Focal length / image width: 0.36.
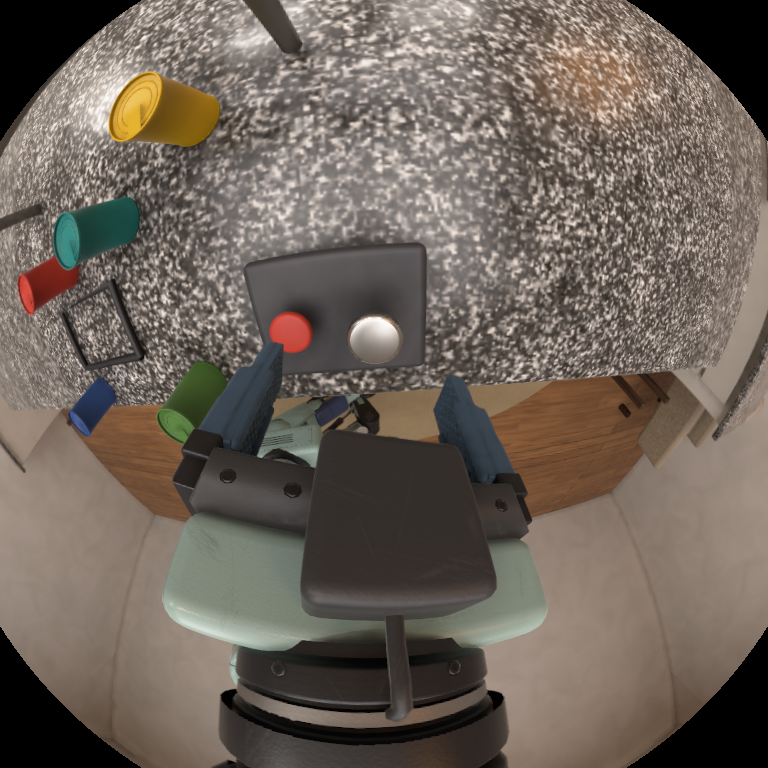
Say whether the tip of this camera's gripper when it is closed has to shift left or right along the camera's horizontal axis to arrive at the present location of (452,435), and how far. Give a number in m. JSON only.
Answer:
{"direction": "right", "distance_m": 0.047}

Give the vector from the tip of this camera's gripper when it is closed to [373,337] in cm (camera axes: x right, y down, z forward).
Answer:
(0.4, -3.2, 4.7)

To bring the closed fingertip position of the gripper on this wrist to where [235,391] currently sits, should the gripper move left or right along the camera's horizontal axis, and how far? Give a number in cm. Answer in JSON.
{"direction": "left", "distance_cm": 4.9}

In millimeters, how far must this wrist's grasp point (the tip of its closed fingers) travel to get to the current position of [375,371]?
155

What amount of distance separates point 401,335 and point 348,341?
0.041 m

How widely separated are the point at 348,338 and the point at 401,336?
4.0 centimetres

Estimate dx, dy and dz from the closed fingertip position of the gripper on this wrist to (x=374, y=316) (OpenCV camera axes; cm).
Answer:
(0.5, -4.6, 3.8)

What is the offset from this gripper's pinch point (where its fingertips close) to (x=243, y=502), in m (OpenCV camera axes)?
(-0.022, 0.031, -0.102)

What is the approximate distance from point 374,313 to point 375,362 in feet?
0.134

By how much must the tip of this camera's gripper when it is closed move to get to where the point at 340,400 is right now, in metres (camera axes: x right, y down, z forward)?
(-0.130, 0.057, 0.725)

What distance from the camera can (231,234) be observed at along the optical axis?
20.6cm

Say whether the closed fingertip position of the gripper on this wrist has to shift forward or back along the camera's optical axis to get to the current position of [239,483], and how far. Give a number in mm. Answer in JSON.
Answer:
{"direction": "back", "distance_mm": 98}

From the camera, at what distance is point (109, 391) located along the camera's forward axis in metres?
0.301

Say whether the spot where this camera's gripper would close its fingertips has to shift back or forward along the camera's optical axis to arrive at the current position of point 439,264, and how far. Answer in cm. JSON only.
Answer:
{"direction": "forward", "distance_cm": 8.0}

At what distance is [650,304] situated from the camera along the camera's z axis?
0.822 feet

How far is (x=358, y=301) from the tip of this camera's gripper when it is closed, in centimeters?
10.9

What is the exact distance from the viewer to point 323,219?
0.683 feet

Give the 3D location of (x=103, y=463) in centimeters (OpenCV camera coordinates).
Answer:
(-373.2, 105.8, 214.8)

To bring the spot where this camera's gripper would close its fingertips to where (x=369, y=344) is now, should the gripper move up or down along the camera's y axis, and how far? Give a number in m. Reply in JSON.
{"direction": "up", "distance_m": 0.027}

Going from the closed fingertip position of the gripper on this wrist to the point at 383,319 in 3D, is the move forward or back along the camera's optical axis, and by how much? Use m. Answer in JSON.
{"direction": "forward", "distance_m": 0.039}
